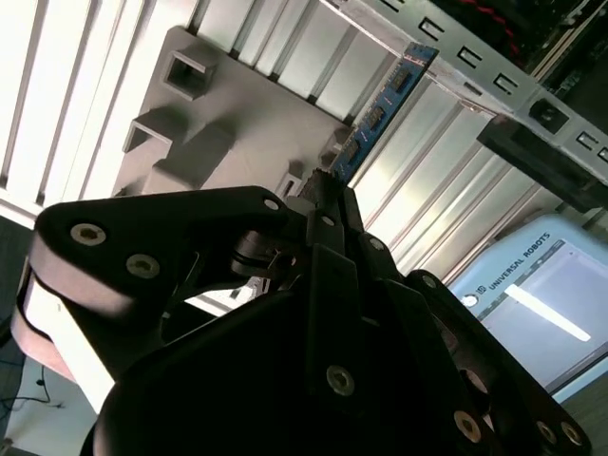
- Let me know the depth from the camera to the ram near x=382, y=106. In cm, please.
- It's about 15.7 cm away.
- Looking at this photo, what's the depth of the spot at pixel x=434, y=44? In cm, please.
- That's 16.8 cm.
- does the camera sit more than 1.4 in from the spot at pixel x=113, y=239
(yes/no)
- yes
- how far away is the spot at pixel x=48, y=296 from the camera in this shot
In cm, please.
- I'd say 7.3 cm.
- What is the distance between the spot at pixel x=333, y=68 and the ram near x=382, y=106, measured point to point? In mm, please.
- I get 198 mm.
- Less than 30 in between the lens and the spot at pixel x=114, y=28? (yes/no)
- yes
